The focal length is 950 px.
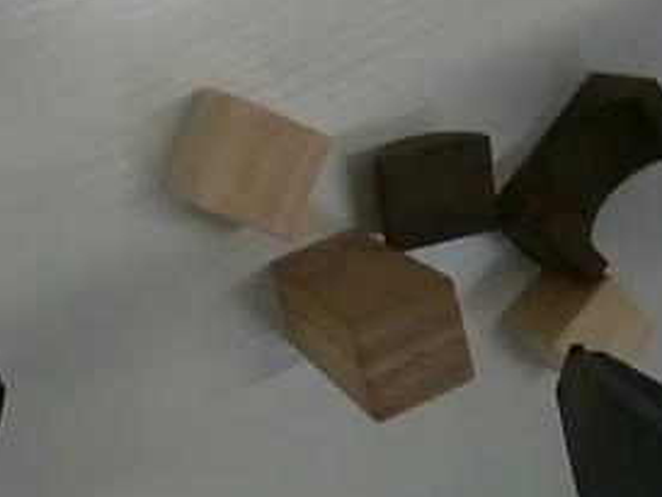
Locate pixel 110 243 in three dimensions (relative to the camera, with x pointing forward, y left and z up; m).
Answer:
(0.259, 0.060, 0.001)

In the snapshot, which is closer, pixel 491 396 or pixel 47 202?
pixel 47 202

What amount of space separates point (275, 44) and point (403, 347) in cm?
9.3

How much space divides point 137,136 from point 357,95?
66 mm

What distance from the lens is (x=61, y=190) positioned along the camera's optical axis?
0.25 meters

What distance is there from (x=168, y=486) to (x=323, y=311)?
80 millimetres

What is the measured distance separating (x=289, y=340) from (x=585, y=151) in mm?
110

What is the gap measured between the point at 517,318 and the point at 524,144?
0.186ft

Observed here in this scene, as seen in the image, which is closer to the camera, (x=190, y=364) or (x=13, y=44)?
(x=13, y=44)

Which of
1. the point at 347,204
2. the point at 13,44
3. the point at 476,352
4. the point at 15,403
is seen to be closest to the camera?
the point at 13,44

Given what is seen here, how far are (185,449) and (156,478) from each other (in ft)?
0.04

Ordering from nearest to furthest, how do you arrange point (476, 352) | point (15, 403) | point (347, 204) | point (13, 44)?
point (13, 44) → point (15, 403) → point (347, 204) → point (476, 352)

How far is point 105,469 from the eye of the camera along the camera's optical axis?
0.895ft

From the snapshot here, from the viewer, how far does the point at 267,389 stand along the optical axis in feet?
0.94

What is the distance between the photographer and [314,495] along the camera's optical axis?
0.991 feet

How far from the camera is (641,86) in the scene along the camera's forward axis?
0.947ft

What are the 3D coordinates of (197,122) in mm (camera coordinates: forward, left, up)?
(252, 35, 33)

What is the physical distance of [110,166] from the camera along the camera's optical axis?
10.02 inches

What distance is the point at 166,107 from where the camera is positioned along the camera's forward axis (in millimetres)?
257

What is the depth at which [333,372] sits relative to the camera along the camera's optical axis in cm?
25.7

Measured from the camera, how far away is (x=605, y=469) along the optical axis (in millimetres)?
126

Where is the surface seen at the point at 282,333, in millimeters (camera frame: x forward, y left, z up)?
(286, 15, -26)

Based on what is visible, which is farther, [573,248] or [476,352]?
[476,352]
